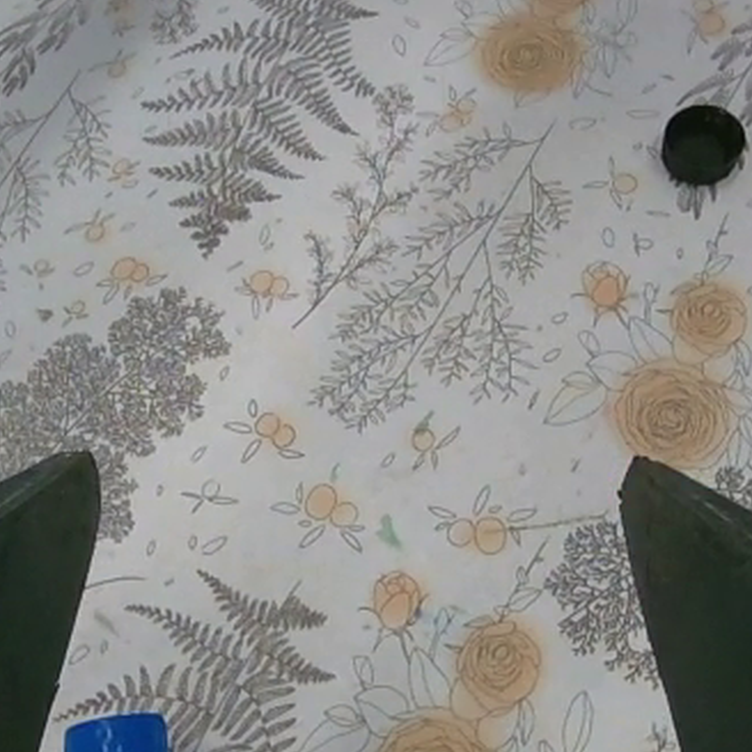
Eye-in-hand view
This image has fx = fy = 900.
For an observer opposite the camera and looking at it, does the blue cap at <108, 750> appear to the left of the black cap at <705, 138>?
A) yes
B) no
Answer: B)
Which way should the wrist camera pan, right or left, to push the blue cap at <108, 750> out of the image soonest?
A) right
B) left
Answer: A)
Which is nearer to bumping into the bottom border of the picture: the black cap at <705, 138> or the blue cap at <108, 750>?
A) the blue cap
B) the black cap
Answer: A)
